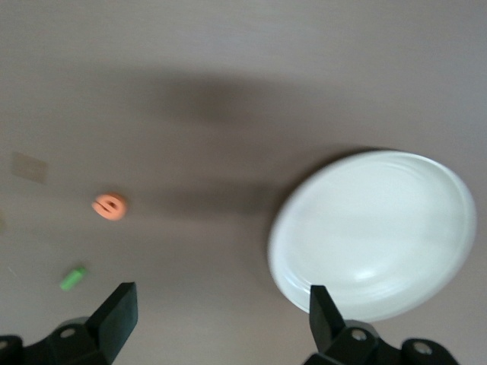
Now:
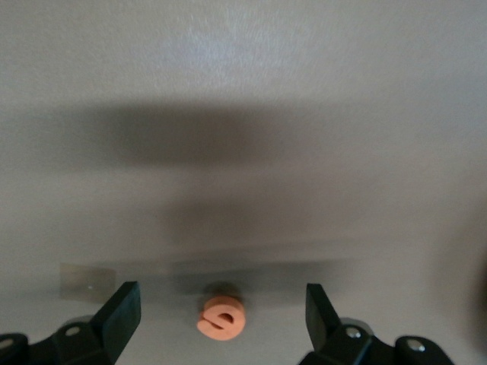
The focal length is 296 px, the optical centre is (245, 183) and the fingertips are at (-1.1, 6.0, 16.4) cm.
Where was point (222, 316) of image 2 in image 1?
[109, 203]
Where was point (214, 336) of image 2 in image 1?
[103, 214]
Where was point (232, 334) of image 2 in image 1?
[114, 216]
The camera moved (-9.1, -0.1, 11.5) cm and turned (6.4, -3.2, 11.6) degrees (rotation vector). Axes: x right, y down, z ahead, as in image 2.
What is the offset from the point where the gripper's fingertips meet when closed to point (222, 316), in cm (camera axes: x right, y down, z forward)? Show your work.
Same point in image 1: (109, 203)
Lens distortion: small
Corrected for the turn = (109, 203) rotated by (-6.4, 3.2, -11.6) degrees = (136, 261)
Parallax in x = 136 - 222 = -86 px
Pixels from centre = 136 - 245 = -109 px
Depth = (focal length · move right - pixels from centre · move ahead) / parallax = (296 · (-9.1) - (-109) · 11.5) / (-86) = (-2693.6 - (-1253.5)) / (-86) = -1440.1 / (-86) = 16.7 cm
Right of the camera = (x - centre x) · depth / focal length = (222 - 245) · 16.7 / 296 = -1.3 cm
Down from the camera = (y - centre y) · depth / focal length = (316 - 183) · 16.7 / 296 = 7.5 cm
From the fingertips = (right, down, depth) - fingertips = (-1.3, 7.5, 16.7) - (-1.1, 6.0, 16.4) = (-0.2, 1.5, 0.3) cm
Between the fingers? maybe
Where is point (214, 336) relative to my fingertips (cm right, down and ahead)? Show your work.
Same point in image 1: (103, 214)
Lens distortion: small
Corrected for the turn = (103, 214) rotated by (-6.4, 3.2, -11.6) degrees = (132, 273)
Parallax in x = 132 - 214 = -82 px
Pixels from centre = 132 - 245 = -113 px
Depth = (focal length · move right - pixels from centre · move ahead) / parallax = (296 · (-9.1) - (-113) · 11.5) / (-82) = (-2693.6 - (-1299.5)) / (-82) = -1394.1 / (-82) = 17.0 cm
Right of the camera = (x - centre x) · depth / focal length = (214 - 245) · 17.0 / 296 = -1.8 cm
Down from the camera = (y - centre y) · depth / focal length = (336 - 183) · 17.0 / 296 = 8.8 cm
From the fingertips = (right, down, depth) - fingertips = (-1.8, 8.8, 17.0) - (-1.1, 6.0, 16.4) = (-0.7, 2.8, 0.6) cm
Between the fingers? no
